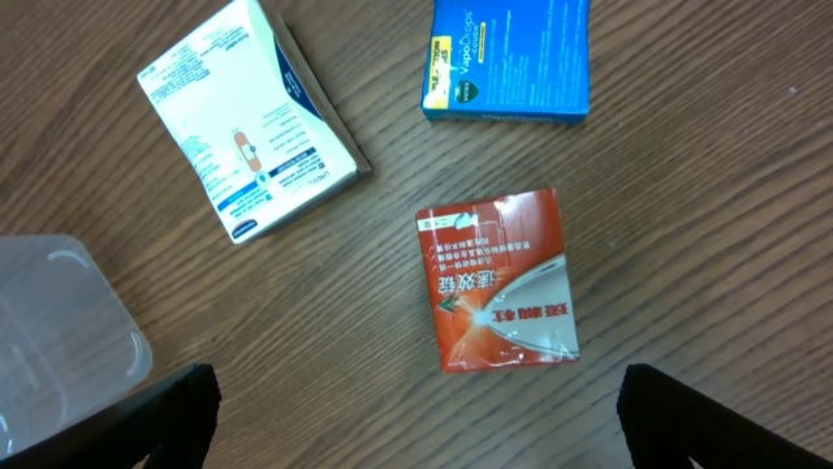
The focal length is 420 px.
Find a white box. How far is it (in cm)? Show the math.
Position in the image: (247, 117)
Opposite edges: (195, 28), (305, 210)
Apparent size = sqrt((305 - 195)**2 + (210 - 28)**2) = 213 px
True size ~ 11.2 cm
Depth = focal length * true size / apparent size = 420 * 11.2 / 213 = 22.1 cm
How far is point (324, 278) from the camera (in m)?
0.260
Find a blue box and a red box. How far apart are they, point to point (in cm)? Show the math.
Blue box: pixel (506, 59), depth ~ 20.4 cm
Red box: pixel (496, 276), depth ~ 21.3 cm
Offset in the image plane ~ 10.6 cm
Depth offset = 21.3 - 20.4 = 0.9 cm
Straight-line distance = sqrt(offset in the image plane**2 + depth offset**2) = sqrt(10.6**2 + 0.9**2) = 10.6 cm
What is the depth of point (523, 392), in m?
0.245
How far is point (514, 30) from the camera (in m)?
0.202
